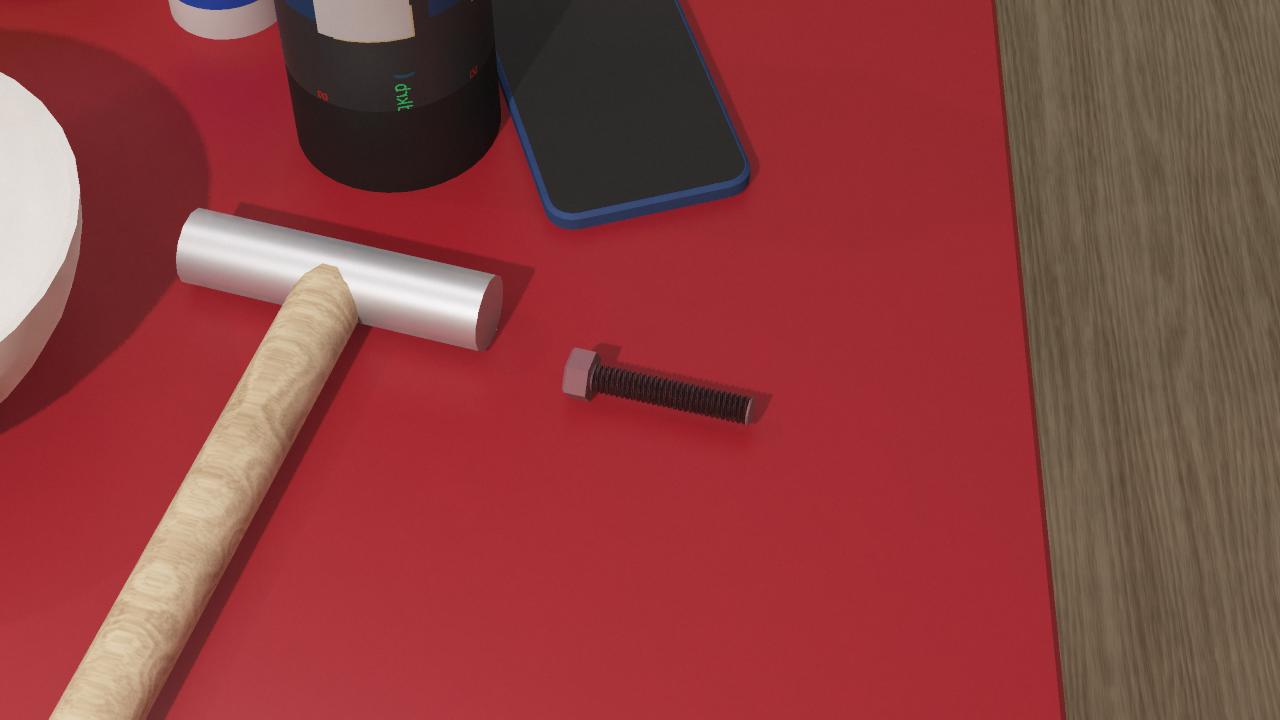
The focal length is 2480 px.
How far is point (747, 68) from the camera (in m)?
0.938
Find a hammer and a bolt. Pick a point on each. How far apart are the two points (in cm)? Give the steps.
Hammer: at (260, 423), depth ≈ 79.7 cm
Bolt: at (650, 389), depth ≈ 82.1 cm
Difference across the image ≈ 12.6 cm
Depth difference = 82.1 - 79.7 = 2.4 cm
Total distance = sqrt(difference across the image^2 + depth difference^2) = sqrt(12.6^2 + 2.4^2) = 12.8 cm
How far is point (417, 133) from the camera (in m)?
0.879
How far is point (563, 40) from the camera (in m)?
0.938
